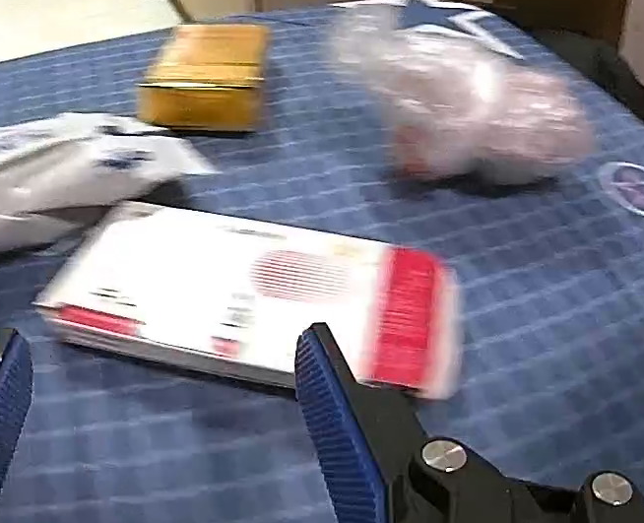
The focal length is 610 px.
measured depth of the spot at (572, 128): 231 millimetres
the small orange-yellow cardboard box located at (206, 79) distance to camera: 270 millimetres
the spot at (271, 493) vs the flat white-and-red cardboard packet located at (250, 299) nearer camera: The spot at (271, 493)
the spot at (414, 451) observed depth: 87 millimetres
